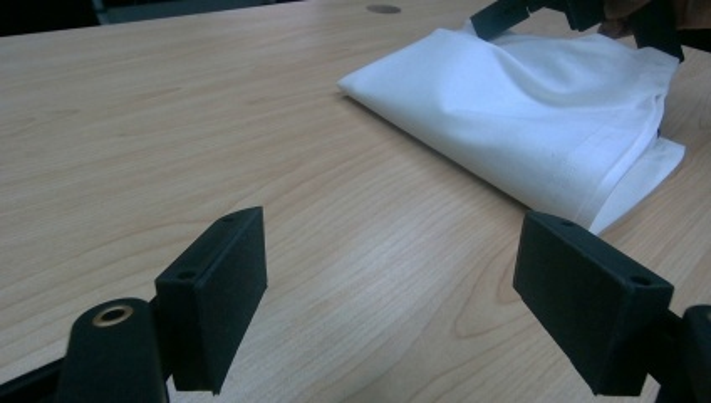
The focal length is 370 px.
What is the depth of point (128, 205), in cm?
19.1
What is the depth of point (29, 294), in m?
0.149
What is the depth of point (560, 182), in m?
0.184
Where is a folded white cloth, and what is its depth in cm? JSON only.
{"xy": [522, 109], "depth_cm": 23.6}
